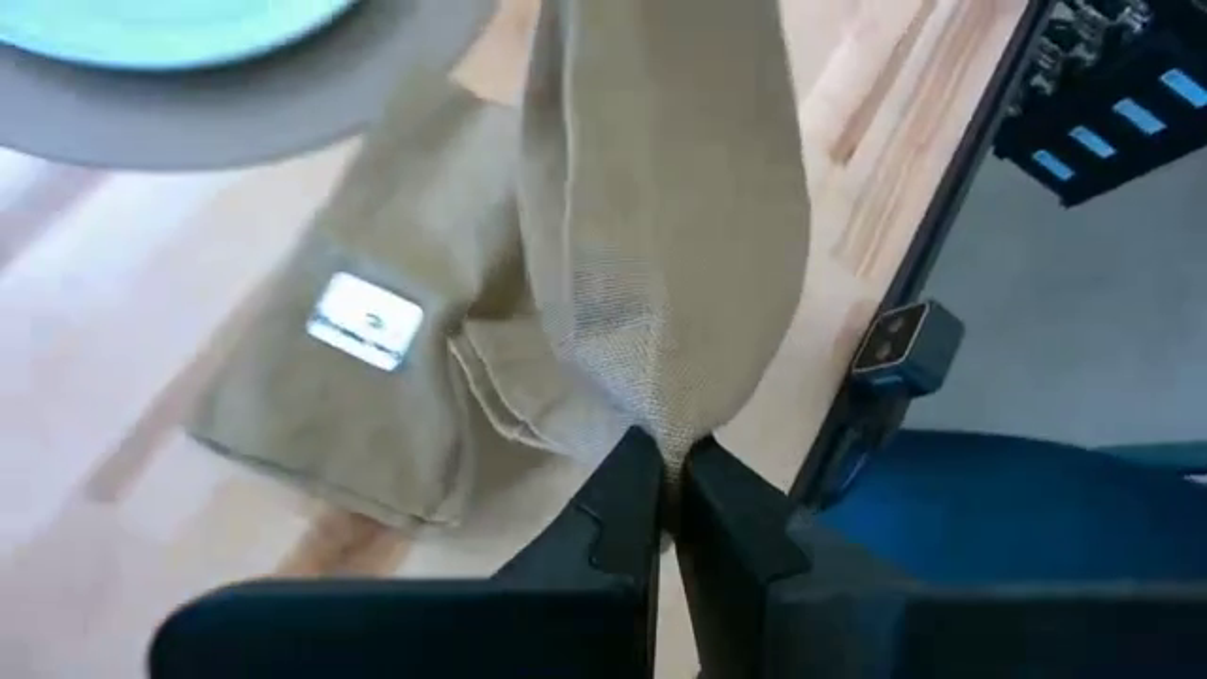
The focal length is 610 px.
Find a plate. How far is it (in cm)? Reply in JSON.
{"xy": [115, 34], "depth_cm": 30.9}
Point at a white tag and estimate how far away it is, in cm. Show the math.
Location: (366, 321)
Opposite edges: (320, 300), (411, 342)
Span in pixels = sqrt((411 - 320)^2 + (342 - 300)^2) = 100 px
Physical span ≈ 5.0 cm
Distance = focal length * physical span / span in pixels = 610 * 5.0 / 100 = 30.5 cm
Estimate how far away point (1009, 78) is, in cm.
45.2
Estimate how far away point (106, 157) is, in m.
0.30
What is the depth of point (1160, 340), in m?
1.33
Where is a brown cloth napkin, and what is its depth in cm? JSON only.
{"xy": [496, 236], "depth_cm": 33.1}
